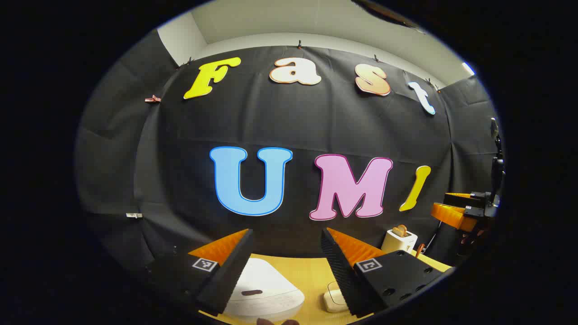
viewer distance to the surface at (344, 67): 52 centimeters
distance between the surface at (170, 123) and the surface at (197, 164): 33 centimeters
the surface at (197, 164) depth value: 54 centimeters
